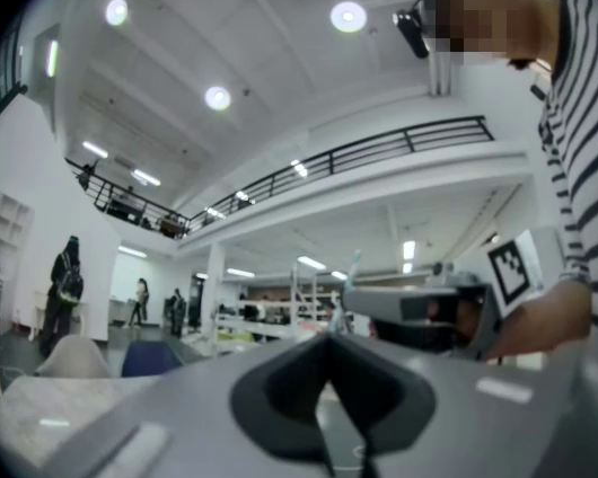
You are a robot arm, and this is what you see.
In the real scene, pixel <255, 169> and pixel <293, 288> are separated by 17.7 feet, point to point.
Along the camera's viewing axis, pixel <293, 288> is 7.2 feet out.
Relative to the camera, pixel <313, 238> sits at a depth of 12.2 feet.
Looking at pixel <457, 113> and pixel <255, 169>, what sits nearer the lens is pixel <457, 113>.
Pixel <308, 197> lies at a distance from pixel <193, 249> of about 11.1 feet.
